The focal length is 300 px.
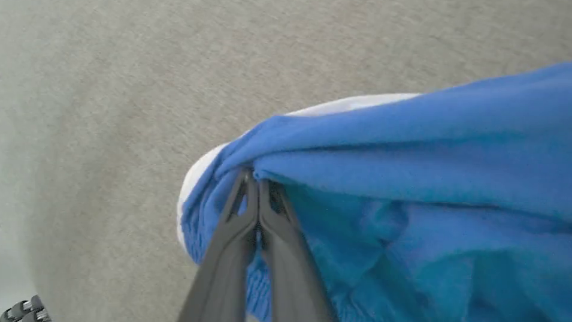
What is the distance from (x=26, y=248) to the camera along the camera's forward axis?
0.195 metres

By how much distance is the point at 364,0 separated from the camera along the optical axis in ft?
0.538

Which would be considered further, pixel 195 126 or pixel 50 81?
pixel 50 81

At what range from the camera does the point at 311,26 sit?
6.57 inches

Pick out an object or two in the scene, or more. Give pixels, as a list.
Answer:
- garment (416, 163)

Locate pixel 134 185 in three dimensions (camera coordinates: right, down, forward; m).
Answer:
(-0.093, 0.015, 0.173)

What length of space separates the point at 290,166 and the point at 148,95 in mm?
127

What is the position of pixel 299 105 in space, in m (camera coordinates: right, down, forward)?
(0.007, -0.029, 0.154)

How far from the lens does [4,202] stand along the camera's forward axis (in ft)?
0.697

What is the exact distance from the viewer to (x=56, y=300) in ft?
0.573

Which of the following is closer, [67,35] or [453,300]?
[453,300]

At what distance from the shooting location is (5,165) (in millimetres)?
219

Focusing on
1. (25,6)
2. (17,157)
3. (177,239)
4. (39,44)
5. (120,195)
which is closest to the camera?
(177,239)

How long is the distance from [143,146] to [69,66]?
116 millimetres

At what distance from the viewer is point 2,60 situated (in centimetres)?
25.6

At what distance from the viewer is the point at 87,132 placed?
7.70 inches

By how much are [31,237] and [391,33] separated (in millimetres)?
271

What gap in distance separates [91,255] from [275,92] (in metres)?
0.152
